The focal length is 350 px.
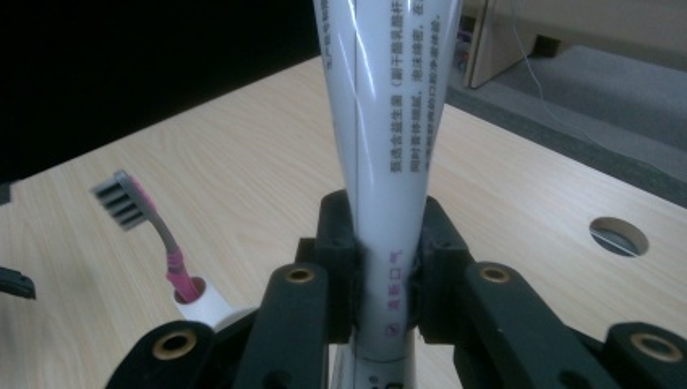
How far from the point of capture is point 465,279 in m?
0.070

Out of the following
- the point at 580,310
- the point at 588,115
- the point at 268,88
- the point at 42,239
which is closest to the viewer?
the point at 580,310

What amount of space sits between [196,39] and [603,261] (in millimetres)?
627

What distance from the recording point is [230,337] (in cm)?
6.3

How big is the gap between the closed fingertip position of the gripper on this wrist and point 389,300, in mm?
38

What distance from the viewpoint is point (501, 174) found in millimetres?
411

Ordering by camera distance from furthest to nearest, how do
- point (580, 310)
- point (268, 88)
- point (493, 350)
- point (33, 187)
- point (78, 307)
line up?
point (268, 88) → point (33, 187) → point (78, 307) → point (580, 310) → point (493, 350)

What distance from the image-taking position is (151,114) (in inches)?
22.69

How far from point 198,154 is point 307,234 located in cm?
20.7

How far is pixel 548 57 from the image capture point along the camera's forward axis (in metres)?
1.960

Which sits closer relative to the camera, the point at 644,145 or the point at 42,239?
the point at 42,239

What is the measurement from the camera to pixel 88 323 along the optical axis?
30.8 cm

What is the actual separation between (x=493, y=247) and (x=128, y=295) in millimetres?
347

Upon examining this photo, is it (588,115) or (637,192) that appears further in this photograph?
(588,115)

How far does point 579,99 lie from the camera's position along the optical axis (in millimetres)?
1662

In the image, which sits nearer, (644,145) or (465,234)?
(465,234)

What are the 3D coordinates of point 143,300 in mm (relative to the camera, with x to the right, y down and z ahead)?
(-183, 98, 321)

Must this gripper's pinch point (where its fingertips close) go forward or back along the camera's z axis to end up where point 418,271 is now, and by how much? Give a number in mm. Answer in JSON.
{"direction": "back", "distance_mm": 33}

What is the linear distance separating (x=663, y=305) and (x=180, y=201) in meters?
0.476

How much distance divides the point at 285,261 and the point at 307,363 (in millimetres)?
300

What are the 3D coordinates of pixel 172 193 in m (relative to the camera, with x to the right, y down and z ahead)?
(-0.202, -0.001, 0.417)

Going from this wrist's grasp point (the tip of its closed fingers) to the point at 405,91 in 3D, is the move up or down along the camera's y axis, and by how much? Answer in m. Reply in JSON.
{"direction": "up", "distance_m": 0.027}

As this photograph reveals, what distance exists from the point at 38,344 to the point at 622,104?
210.8 cm

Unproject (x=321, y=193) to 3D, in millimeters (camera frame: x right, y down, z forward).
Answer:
(-24, -1, 402)

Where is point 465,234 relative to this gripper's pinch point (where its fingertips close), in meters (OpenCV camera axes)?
(0.115, 0.034, 0.241)

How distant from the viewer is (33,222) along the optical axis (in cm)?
39.7

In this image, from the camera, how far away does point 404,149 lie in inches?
2.89
